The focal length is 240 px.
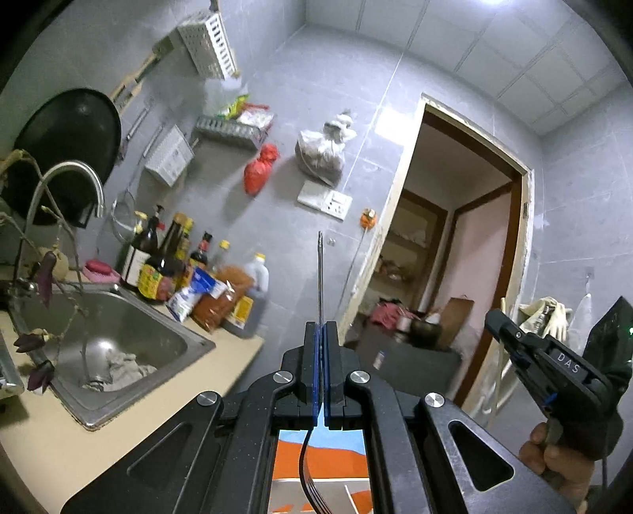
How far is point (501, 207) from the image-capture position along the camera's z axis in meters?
1.308

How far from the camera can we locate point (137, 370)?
1.382 feet

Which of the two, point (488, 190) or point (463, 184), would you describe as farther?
point (463, 184)

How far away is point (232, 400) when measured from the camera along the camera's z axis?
73 mm

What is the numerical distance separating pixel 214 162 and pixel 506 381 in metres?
1.538

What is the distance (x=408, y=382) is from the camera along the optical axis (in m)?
1.146

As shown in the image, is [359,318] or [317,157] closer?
[317,157]

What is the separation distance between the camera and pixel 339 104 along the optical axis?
0.840m

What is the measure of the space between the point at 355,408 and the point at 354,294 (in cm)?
74.8

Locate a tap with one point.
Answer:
(100,195)

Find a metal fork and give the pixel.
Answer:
(320, 276)

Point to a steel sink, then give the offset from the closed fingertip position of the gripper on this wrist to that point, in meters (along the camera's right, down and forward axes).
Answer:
(118, 336), offset (-0.517, 0.146, 0.323)

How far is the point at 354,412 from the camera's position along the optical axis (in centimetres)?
6.8

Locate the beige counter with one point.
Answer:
(47, 442)

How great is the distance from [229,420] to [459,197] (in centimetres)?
246.2

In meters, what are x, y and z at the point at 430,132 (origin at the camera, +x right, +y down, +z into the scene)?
(0.857, -1.026, 1.499)

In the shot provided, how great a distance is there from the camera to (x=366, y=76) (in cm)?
85.9

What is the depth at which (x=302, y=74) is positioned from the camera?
845 millimetres

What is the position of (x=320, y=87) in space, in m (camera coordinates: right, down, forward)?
(0.013, -0.777, 0.843)

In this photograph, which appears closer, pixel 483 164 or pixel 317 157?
pixel 317 157

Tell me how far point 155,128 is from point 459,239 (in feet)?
7.034
